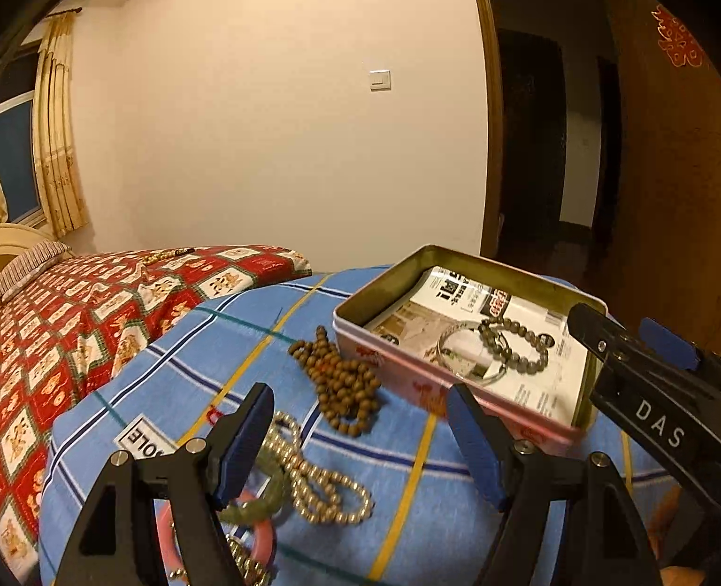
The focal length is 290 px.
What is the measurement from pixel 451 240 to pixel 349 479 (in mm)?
1225

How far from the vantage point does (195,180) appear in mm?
1366

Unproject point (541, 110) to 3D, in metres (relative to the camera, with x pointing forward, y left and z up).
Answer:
(1.847, -1.631, 1.694)

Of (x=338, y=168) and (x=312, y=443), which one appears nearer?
(x=312, y=443)

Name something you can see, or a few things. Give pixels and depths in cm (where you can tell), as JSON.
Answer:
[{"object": "brown wooden bead strand", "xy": [343, 387]}, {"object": "gold bead chain", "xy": [318, 480]}, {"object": "blue checked blanket", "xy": [402, 480], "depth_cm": 13.9}, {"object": "pink tin", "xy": [402, 387], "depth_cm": 18.8}]

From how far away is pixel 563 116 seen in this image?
179.3 cm

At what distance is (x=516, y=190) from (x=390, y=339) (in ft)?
8.896

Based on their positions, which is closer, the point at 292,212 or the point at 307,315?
the point at 307,315

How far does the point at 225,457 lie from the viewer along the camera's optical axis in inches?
2.63

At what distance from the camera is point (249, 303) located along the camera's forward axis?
29.2 centimetres

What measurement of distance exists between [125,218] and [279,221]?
1388 mm

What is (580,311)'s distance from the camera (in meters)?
0.118

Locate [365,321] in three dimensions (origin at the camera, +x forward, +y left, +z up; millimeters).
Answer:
(258, -4, -25)

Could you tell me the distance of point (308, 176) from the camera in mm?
1240

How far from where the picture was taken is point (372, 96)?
99.5 cm

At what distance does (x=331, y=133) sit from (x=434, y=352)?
3.846ft

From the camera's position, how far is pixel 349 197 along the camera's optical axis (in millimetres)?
1254

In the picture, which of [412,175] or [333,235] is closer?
[412,175]
